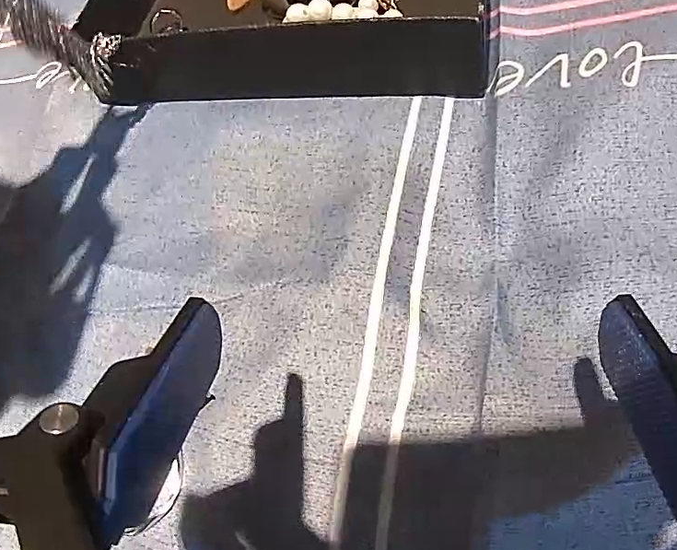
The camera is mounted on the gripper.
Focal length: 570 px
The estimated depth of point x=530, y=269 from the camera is 18.0 cm.
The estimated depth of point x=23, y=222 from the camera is 24.8 cm.
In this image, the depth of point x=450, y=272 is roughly 18.9 cm.
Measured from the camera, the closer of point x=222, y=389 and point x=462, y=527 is point x=462, y=527.
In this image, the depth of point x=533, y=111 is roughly 20.1 cm.
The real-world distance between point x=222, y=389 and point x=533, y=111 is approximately 15.3 cm.
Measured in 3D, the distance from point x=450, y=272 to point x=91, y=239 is 15.4 cm.
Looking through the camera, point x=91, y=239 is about 23.5 cm away.
